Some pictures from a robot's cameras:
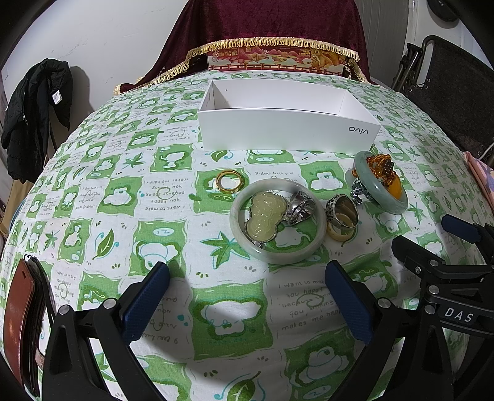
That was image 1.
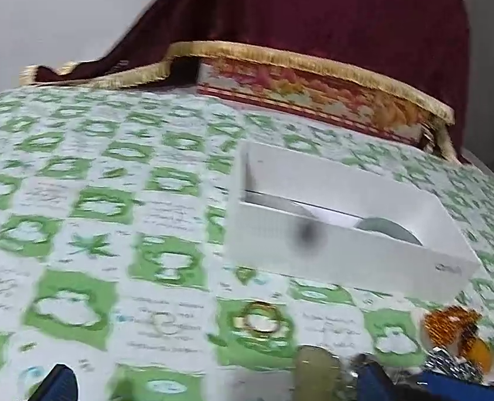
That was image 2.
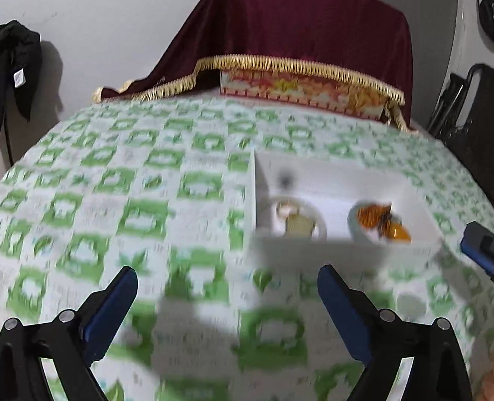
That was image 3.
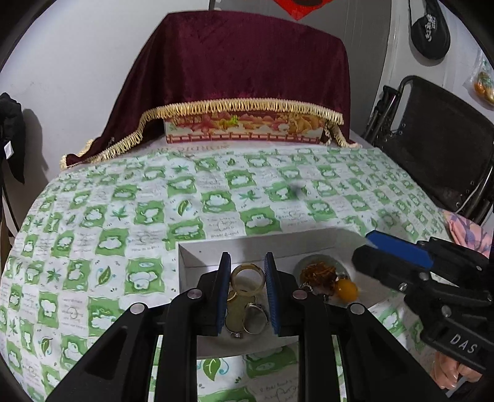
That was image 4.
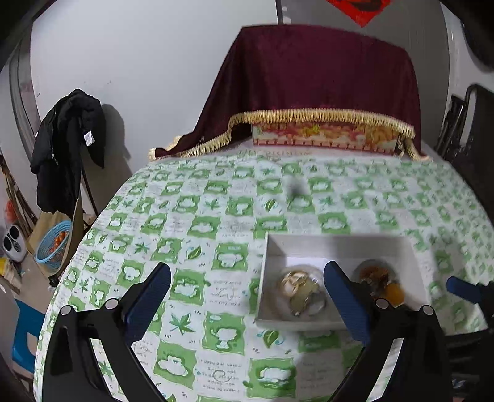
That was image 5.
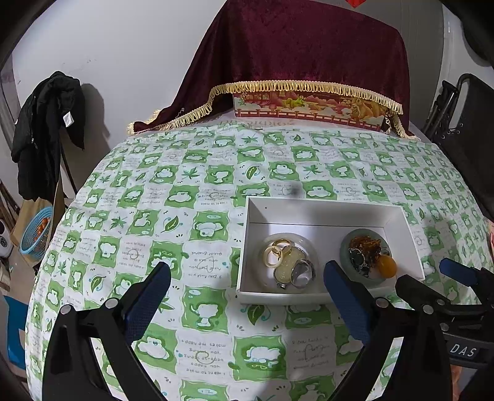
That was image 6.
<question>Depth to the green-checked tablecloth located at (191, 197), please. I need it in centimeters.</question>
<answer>24.9 centimeters</answer>
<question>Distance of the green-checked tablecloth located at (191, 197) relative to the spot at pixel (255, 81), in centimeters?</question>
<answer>29.1 centimeters</answer>
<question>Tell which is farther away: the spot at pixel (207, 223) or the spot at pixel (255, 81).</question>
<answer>the spot at pixel (255, 81)</answer>
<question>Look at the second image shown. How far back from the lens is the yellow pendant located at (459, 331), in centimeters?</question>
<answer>19.4 centimeters</answer>
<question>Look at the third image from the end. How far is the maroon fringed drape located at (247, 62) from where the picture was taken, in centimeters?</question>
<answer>30.0 centimeters</answer>
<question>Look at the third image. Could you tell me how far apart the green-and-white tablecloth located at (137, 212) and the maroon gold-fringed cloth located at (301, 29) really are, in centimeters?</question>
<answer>44.5 centimeters</answer>
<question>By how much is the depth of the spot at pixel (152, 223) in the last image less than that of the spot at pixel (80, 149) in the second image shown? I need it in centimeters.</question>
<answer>8.8 centimeters</answer>
